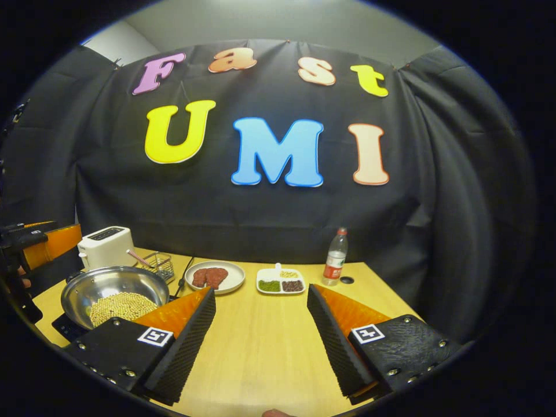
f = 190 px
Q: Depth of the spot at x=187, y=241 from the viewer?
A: I'd say 28.3in.
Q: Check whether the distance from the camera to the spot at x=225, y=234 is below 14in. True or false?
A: false
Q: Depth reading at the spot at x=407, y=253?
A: I'd say 27.7in.
